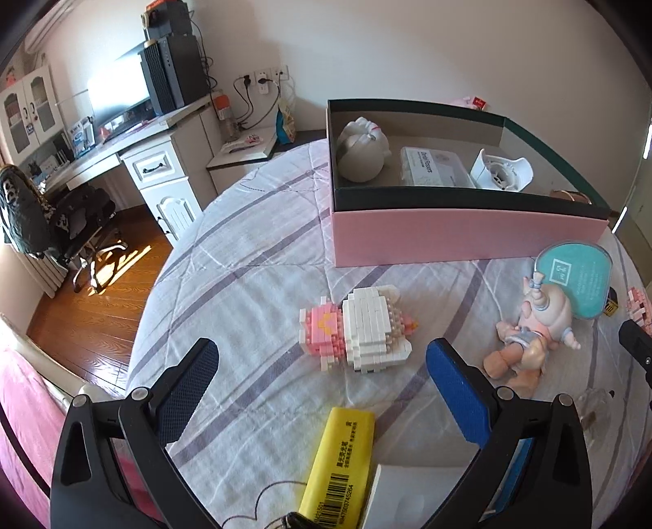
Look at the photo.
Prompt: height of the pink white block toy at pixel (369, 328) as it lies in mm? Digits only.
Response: 25

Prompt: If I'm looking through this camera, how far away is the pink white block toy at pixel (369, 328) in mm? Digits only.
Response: 109

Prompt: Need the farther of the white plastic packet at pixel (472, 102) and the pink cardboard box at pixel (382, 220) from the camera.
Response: white plastic packet

